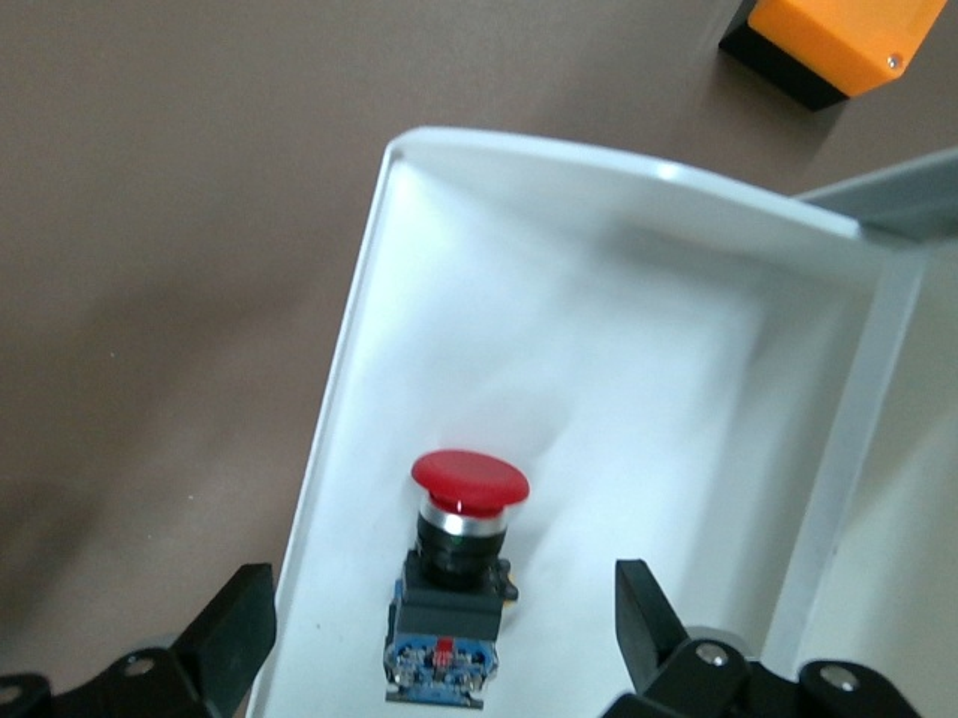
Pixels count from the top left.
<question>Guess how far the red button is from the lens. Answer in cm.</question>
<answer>17.9cm</answer>
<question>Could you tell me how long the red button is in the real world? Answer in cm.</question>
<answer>3.8cm</answer>
